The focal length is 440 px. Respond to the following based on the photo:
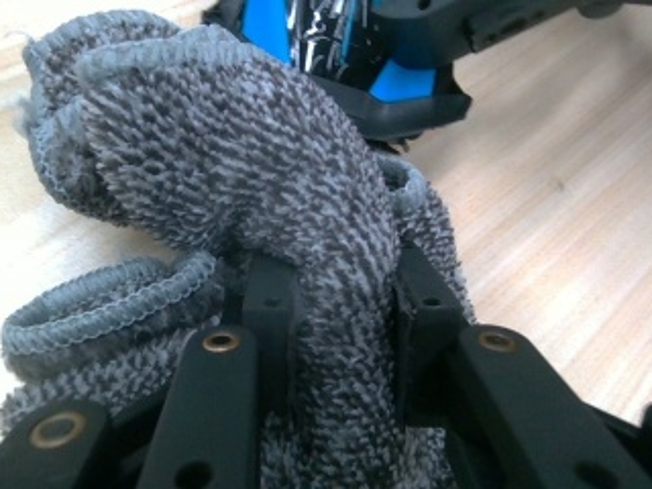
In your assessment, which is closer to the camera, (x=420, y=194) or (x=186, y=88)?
(x=186, y=88)

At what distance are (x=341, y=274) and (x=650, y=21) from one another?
219 millimetres

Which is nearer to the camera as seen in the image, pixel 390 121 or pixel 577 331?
pixel 390 121

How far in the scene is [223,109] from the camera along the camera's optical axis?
0.225ft

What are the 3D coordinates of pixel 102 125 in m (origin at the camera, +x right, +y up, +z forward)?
(-0.034, 0.018, 0.063)

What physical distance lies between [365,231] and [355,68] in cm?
5.4

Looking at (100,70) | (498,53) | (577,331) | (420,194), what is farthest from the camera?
(498,53)

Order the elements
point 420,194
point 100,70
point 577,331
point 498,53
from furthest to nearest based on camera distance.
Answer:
point 498,53 > point 577,331 > point 420,194 > point 100,70

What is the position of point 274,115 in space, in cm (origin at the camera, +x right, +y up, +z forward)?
(-0.9, 2.1, 7.1)

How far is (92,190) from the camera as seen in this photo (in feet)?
0.237

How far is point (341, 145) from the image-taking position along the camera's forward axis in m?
0.076

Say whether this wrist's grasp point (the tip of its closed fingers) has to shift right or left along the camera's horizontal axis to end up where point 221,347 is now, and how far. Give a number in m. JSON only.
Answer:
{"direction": "left", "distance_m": 0.016}

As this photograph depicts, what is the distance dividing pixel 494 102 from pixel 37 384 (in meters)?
0.162

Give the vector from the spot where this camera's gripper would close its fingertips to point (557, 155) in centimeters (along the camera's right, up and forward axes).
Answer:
(8.2, 3.8, 5.2)

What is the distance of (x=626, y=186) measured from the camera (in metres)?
0.172

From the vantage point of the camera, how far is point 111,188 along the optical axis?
67 millimetres

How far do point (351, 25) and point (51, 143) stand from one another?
73 mm

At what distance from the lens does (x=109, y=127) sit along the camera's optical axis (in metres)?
0.064

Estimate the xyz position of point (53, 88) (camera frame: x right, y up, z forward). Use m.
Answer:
(-0.048, 0.028, 0.074)

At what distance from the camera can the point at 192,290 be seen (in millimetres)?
75

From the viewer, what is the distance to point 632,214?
16.8cm

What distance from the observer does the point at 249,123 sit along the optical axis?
70 mm

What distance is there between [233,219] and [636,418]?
143 millimetres

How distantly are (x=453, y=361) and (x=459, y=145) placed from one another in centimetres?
10.2

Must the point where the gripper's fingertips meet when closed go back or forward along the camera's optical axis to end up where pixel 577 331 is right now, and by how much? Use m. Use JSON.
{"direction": "forward", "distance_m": 0.033}

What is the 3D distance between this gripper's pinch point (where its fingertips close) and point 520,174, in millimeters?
85

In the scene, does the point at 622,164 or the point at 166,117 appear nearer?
the point at 166,117
